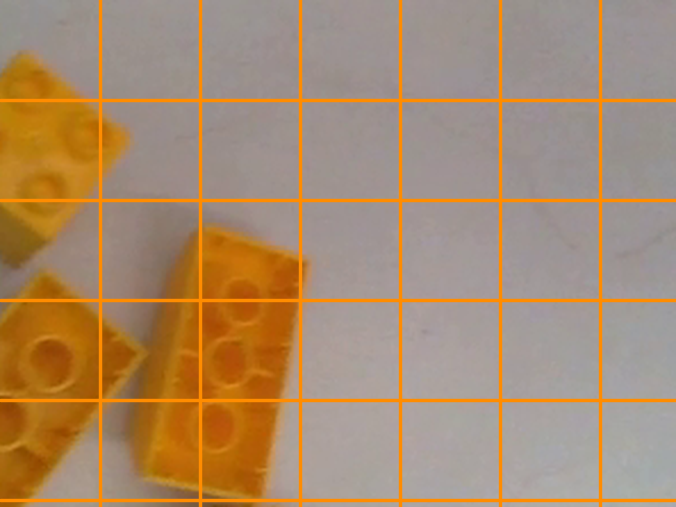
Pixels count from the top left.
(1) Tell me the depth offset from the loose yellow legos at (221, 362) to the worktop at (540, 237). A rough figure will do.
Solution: 84 millimetres
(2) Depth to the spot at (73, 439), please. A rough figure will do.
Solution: 200 millimetres
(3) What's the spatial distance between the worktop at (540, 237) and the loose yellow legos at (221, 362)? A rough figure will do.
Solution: 134 millimetres
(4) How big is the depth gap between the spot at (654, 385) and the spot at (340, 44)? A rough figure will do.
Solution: 44 millimetres
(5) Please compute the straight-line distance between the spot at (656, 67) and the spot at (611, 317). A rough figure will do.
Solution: 109 millimetres
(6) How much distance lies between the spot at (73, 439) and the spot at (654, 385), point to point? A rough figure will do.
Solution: 214 millimetres
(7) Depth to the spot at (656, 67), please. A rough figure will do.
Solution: 359 millimetres
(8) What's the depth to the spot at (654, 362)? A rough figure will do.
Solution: 329 millimetres
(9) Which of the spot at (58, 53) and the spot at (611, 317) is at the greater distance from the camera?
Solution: the spot at (611, 317)
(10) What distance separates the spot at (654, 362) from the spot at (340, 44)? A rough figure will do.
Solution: 162 millimetres
